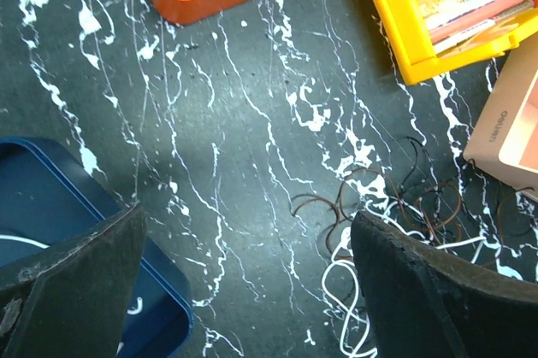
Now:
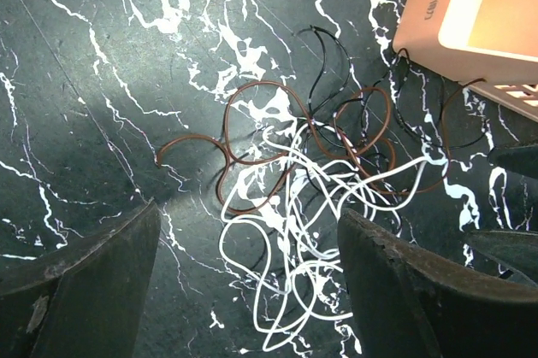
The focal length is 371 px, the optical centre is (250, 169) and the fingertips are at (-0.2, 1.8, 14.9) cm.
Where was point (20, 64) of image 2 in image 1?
[225, 139]
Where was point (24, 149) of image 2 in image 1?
[215, 191]
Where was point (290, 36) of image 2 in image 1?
[391, 141]
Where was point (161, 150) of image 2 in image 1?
[296, 206]
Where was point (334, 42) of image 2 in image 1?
[421, 148]
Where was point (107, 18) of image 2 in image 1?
[280, 118]
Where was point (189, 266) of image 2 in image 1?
[299, 291]
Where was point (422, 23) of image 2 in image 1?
[486, 143]
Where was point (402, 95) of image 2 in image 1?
[467, 190]
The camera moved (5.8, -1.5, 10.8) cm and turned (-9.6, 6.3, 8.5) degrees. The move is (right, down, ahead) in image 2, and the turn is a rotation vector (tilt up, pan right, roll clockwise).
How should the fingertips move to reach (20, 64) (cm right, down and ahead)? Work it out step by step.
Same point in image 1: (225, 139)
Lens distortion: small
Without the rotation = (225, 139) rotated by (9.6, -6.3, -8.5) degrees = (173, 82)
Parallax in x = 173 - 20 = 153 px
Pixels from centre = 173 - 250 = -77 px
Depth = (focal length * move right - pixels from centre * move ahead) / parallax = (371 * 5.8 - (-77) * 10.8) / 153 = (2151.8 - (-831.6)) / 153 = 2983.4 / 153 = 19.5 cm
Right of the camera = (x - centre x) * depth / focal length = (20 - 250) * 19.5 / 371 = -12.1 cm
Down from the camera = (y - centre y) * depth / focal length = (64 - 169) * 19.5 / 371 = -5.5 cm
Offset = (right, down, depth) - fingertips = (-12.1, -5.5, 19.5) - (-0.2, 1.8, 14.9) = (-11.9, -7.3, 4.6) cm
Between the fingers? no
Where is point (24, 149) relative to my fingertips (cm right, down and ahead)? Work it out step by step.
Same point in image 1: (215, 191)
Lens distortion: small
Without the rotation = (215, 191) rotated by (9.6, -6.3, -8.5) degrees = (172, 137)
Parallax in x = 172 - 24 = 148 px
Pixels from centre = 172 - 250 = -78 px
Depth = (focal length * move right - pixels from centre * move ahead) / parallax = (371 * 5.8 - (-78) * 10.8) / 148 = (2151.8 - (-842.4)) / 148 = 2994.2 / 148 = 20.2 cm
Right of the camera ~ -12.5 cm
Down from the camera ~ -1.1 cm
Offset = (right, down, depth) - fingertips = (-12.5, -1.1, 20.2) - (-0.2, 1.8, 14.9) = (-12.3, -2.9, 5.3) cm
Between the fingers? no
